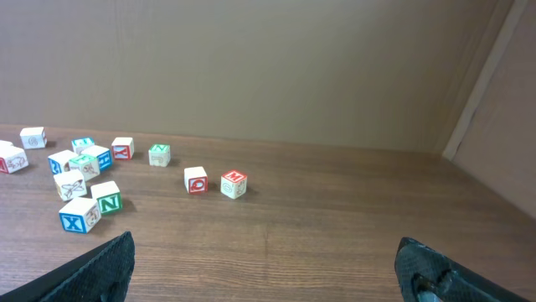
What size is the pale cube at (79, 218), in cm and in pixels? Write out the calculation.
True span ≈ 4.3 cm
Edges: (79, 197), (79, 232)
Span in the image = 232 - 197 = 35 px
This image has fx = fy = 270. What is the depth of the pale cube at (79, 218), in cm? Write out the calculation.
Depth = focal length × true span / span in the image = 270 × 4.3 / 35 = 33.2 cm
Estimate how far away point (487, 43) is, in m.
0.582
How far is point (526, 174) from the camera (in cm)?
50.6
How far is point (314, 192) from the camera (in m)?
0.470
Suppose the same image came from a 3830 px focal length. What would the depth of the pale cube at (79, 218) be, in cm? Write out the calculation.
Depth = focal length × true span / span in the image = 3830 × 4.3 / 35 = 470.5 cm
